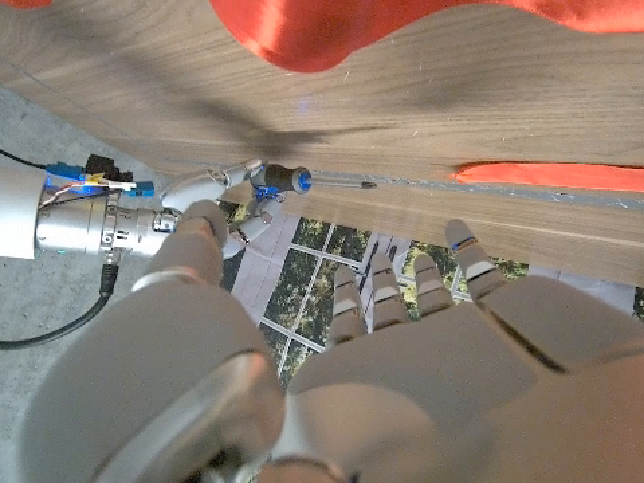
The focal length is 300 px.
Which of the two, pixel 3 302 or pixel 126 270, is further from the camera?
pixel 126 270

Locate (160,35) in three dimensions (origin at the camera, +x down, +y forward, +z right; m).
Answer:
(-0.193, 0.324, -0.164)

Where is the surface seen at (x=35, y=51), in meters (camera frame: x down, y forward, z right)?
(-0.260, 0.487, -0.425)

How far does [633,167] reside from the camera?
0.752 feet

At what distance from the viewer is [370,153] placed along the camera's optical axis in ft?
1.229

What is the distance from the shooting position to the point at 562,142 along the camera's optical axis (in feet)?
0.777

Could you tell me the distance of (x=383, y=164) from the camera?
0.388 m

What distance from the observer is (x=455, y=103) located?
0.803 ft

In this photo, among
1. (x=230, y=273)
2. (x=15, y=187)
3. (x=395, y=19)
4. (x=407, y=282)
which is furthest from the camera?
(x=230, y=273)

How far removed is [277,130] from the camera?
41.9cm

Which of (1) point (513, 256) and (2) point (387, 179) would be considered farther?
(1) point (513, 256)

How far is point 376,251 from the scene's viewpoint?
69.3 centimetres

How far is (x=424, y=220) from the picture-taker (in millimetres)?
520

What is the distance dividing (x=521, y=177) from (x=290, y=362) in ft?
1.959

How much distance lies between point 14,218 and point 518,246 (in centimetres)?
61.0

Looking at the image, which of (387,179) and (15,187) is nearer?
(15,187)

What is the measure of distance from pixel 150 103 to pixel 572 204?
597 millimetres

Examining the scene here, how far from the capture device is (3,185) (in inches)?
10.74

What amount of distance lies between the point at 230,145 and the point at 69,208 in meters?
0.285

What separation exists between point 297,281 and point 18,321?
714 mm

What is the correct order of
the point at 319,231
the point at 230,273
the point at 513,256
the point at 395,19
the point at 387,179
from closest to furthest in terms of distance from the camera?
1. the point at 395,19
2. the point at 387,179
3. the point at 513,256
4. the point at 319,231
5. the point at 230,273

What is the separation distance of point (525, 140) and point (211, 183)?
0.310 m

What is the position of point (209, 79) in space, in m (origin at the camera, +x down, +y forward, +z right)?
(-0.173, 0.365, -0.129)
